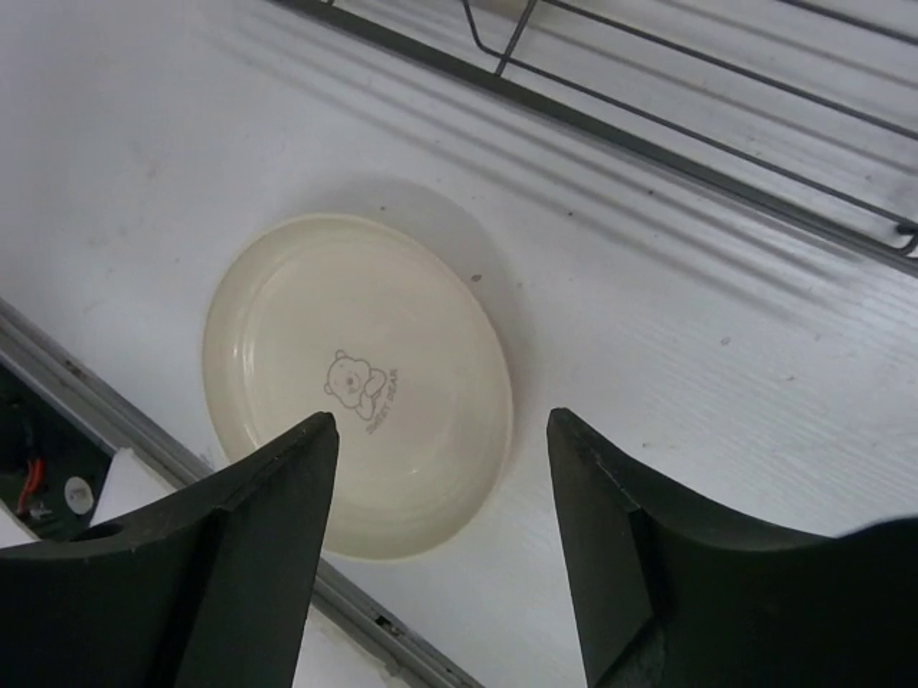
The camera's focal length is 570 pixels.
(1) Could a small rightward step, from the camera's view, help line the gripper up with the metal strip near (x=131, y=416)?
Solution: no
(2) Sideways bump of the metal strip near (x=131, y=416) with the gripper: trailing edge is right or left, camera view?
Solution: right
